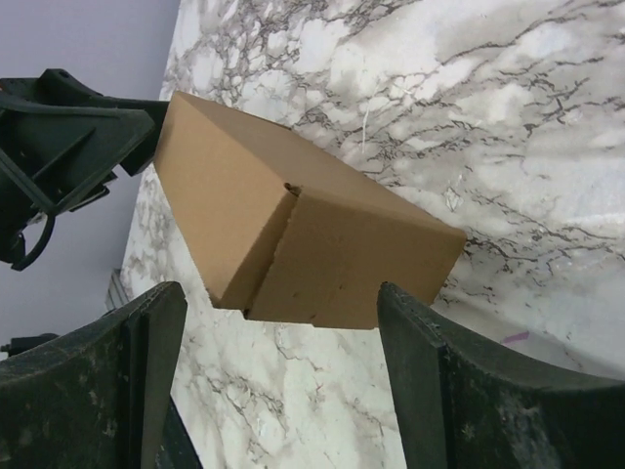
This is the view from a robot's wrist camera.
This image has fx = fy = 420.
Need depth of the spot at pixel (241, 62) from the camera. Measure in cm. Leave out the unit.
42.0
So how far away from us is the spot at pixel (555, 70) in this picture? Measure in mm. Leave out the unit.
167
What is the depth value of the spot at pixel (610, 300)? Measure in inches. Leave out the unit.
5.5
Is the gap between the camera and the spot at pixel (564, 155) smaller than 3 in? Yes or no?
no
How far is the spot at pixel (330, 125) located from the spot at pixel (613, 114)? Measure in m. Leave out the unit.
0.165
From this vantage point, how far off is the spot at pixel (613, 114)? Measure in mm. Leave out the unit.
148
